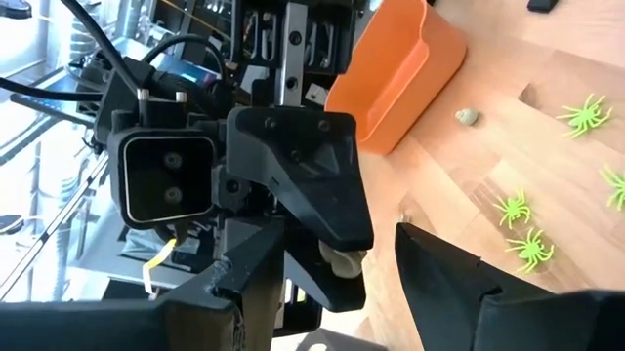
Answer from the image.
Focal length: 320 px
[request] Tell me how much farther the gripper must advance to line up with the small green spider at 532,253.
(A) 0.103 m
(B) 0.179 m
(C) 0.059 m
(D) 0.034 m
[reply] (A) 0.103 m
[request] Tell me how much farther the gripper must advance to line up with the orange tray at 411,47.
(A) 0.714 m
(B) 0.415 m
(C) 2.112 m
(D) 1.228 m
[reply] (B) 0.415 m
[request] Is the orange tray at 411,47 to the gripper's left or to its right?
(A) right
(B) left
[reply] (A) right
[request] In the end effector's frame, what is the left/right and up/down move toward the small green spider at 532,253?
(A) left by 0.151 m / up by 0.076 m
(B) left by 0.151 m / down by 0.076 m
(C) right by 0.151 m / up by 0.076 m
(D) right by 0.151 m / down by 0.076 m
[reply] (D) right by 0.151 m / down by 0.076 m
